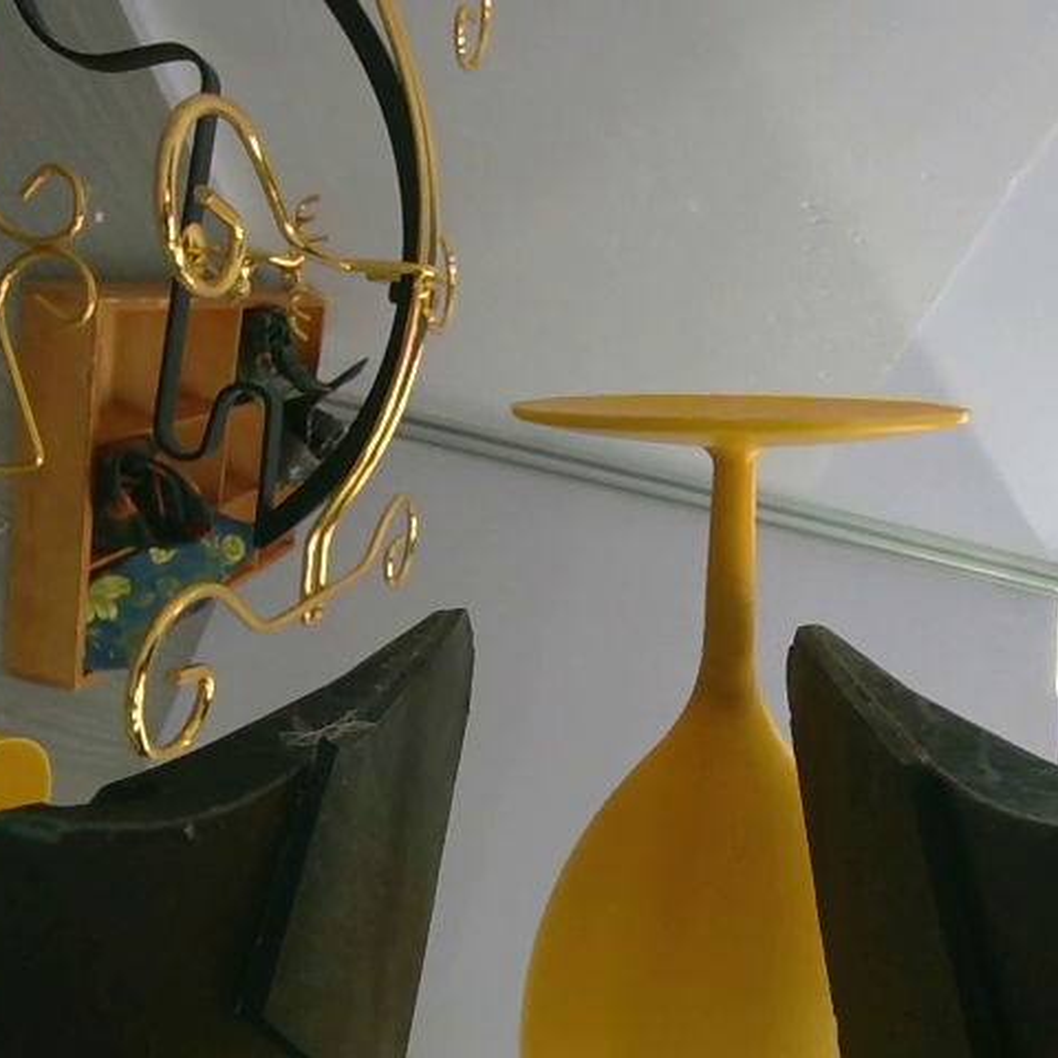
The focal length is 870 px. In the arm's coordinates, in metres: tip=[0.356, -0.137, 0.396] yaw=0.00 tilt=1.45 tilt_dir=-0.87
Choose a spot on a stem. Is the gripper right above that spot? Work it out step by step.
Stem: at (730, 627)
Where the gripper would land: (626, 629)
Error right in the image ≈ 0.004 m
Error up in the image ≈ -0.001 m
Image right, in the arm's axes = (cos(yaw), sin(yaw)) = (cos(0.00), sin(0.00)) = (1.000, 0.000)
Image up, in the arm's axes = (-sin(yaw), cos(yaw)) = (0.000, 1.000)
Move = error right × image right + error up × image up = 0.004 × (1.000, 0.000) + (-0.001) × (0.000, 1.000) = (0.004, -0.001) m
Goal = tip + move = (0.356, -0.137) + (0.004, -0.001) = (0.360, -0.138) m
Length of the move = √(0.004² + (-0.001)²) = 0.004 m
Lined up (within 0.02 m)? 0.004 < 0.02, so yes
